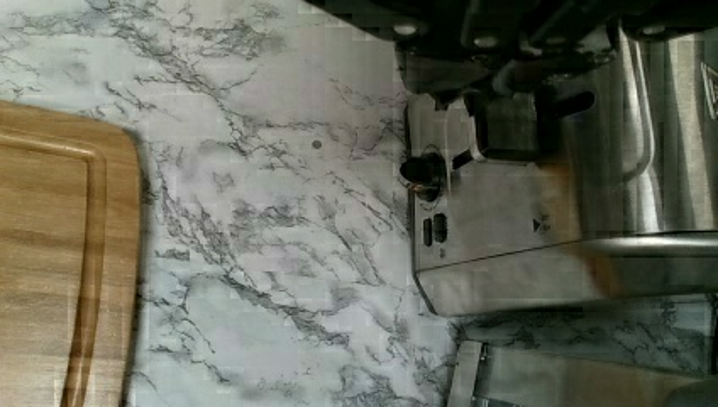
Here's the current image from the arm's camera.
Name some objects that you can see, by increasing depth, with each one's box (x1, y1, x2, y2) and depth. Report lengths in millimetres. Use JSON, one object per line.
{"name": "silver metal appliance", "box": [403, 29, 718, 315], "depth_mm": 194}
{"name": "wooden cutting board", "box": [0, 102, 139, 407], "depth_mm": 274}

